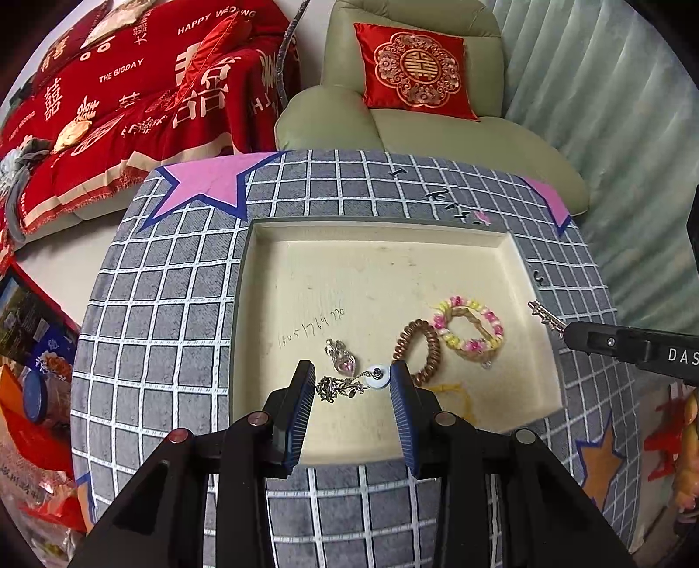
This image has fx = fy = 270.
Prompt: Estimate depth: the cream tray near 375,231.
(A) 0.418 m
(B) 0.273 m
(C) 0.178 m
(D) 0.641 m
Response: (B)

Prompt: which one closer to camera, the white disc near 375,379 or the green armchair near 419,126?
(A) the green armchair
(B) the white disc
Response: (B)

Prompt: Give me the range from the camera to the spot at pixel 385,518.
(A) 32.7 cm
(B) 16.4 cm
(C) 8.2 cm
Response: (B)

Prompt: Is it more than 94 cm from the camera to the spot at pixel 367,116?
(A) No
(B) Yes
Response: (A)

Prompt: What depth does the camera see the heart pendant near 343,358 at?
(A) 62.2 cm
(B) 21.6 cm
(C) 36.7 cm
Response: (B)

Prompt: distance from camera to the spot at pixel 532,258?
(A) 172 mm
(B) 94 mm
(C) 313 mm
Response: (C)

